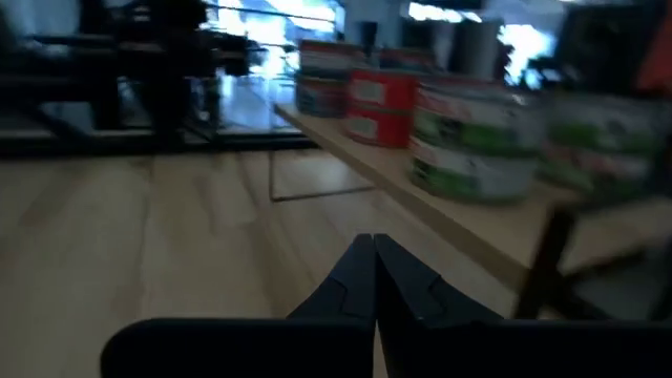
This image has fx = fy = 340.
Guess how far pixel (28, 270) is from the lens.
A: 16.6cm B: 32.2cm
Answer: B
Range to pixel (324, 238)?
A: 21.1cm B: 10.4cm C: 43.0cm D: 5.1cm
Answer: C
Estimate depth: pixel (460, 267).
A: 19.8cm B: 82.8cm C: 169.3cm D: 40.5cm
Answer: D
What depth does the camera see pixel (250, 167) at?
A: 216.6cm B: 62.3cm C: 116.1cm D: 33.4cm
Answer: B
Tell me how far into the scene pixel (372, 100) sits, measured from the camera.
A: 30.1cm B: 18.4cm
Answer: A
